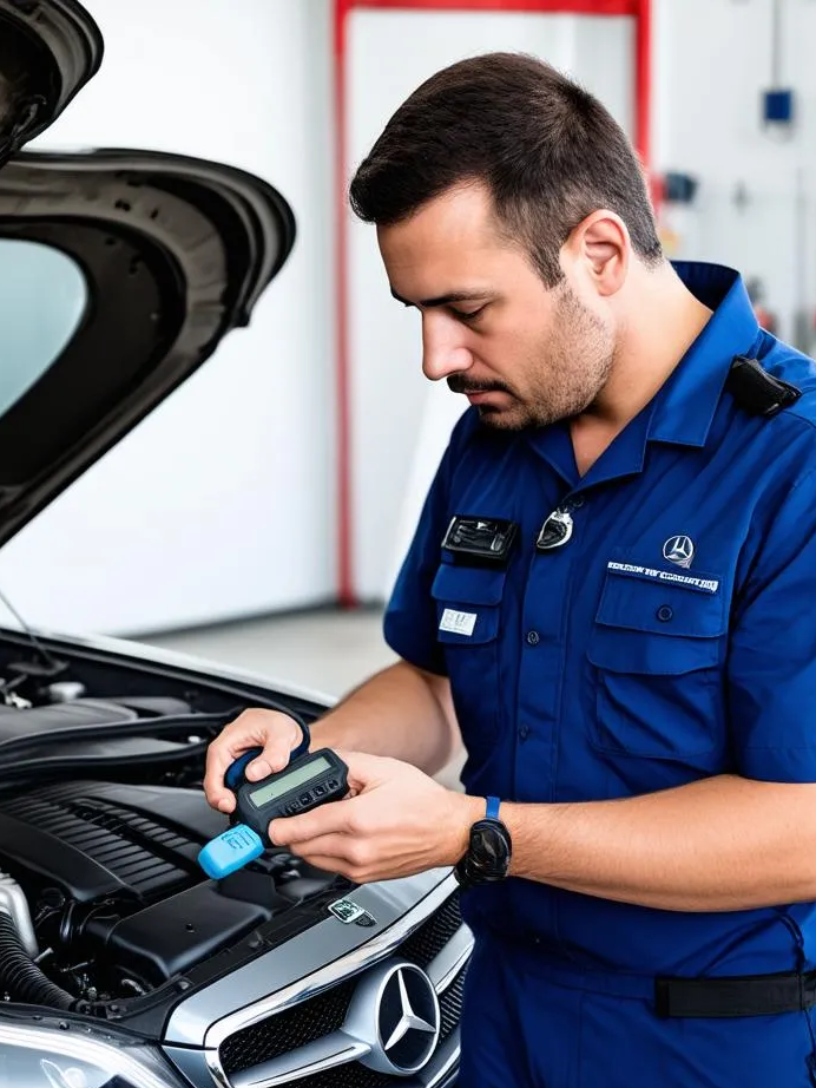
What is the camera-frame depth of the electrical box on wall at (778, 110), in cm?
751.2
